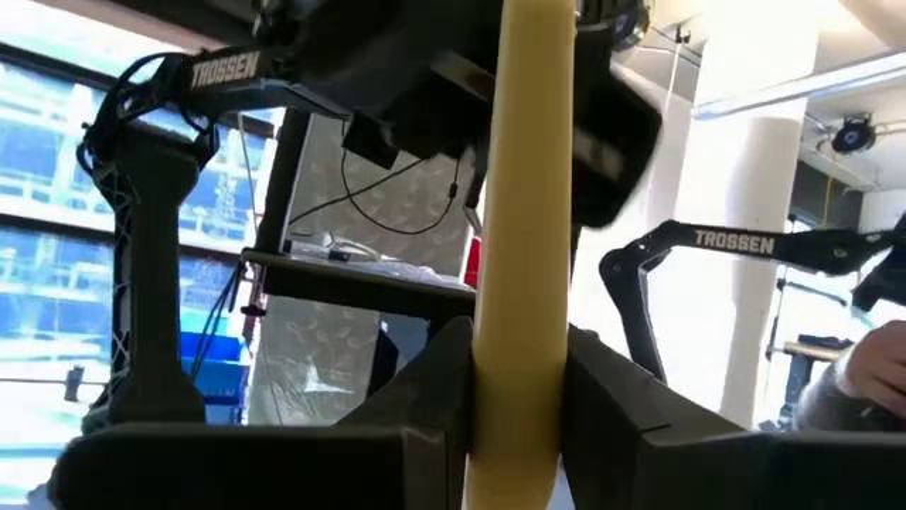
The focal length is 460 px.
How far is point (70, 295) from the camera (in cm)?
236.5
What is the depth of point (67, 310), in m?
2.362
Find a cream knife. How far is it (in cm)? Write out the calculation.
Location: (521, 213)
Opposite edges: (483, 253), (568, 257)
Size in the image = √((568 - 483)² + (257 - 253)²) = 85 px
Actual size ≈ 1.5 cm
Distance = focal length × actual size / size in the image = 460 × 1.5 / 85 = 8.1 cm
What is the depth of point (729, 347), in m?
2.376
